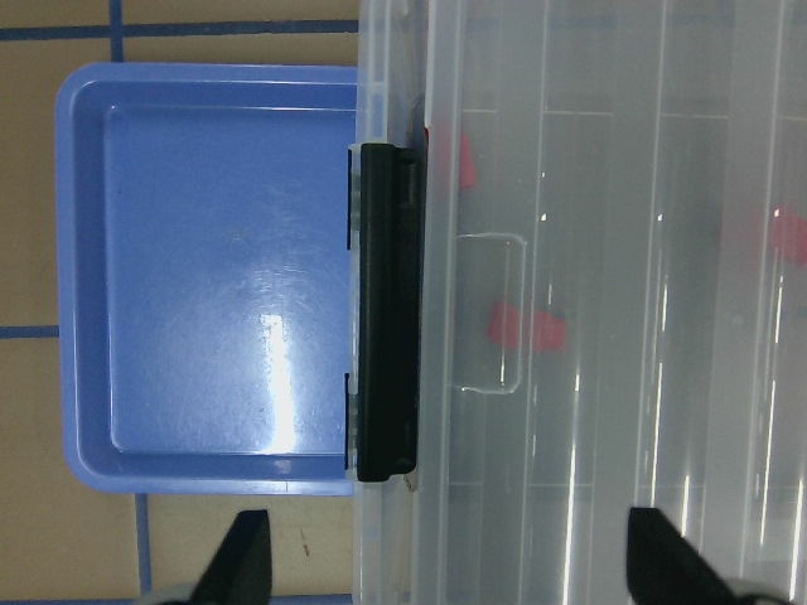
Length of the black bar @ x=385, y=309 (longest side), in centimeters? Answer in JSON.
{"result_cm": 17.8}
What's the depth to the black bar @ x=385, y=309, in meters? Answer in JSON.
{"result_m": 0.311}
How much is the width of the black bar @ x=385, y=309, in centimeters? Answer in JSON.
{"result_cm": 3.3}
